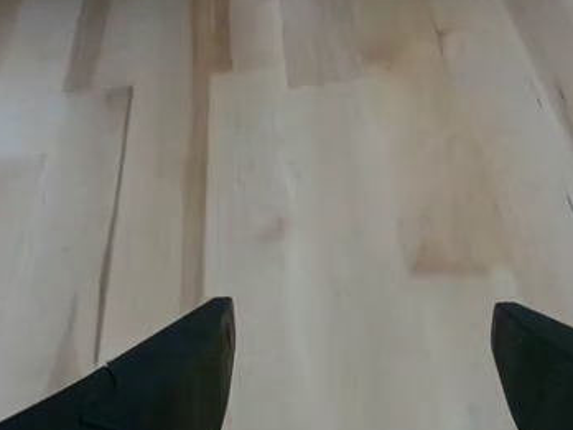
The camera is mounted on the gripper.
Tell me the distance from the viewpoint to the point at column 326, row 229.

Maybe 24.0 cm.

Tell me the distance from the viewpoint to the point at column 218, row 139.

Maybe 28.0 cm.

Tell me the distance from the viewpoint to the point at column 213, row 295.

Maybe 22.9 cm.

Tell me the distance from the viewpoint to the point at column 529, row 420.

Maybe 8.8 cm.

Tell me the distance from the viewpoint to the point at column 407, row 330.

Maybe 20.9 cm.

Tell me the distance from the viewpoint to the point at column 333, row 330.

Maybe 21.3 cm.

